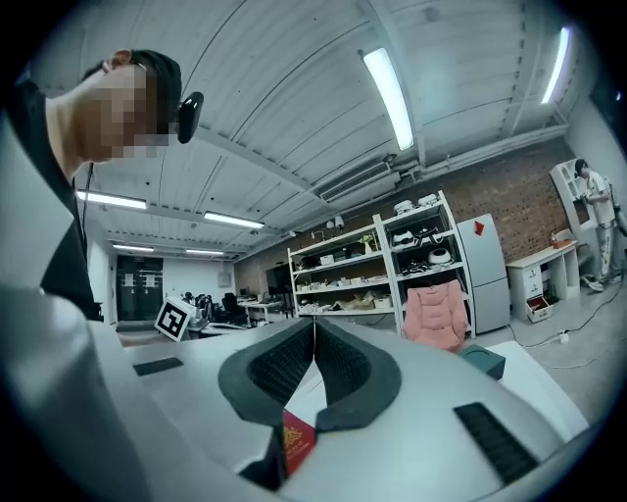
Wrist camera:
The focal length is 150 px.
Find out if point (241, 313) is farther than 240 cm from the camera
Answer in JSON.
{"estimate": true}
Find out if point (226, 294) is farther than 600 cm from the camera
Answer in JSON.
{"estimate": false}
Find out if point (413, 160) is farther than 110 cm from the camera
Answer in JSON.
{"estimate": true}
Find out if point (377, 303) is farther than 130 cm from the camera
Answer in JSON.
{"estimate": true}
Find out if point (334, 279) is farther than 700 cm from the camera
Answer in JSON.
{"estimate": false}
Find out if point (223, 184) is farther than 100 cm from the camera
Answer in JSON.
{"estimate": true}
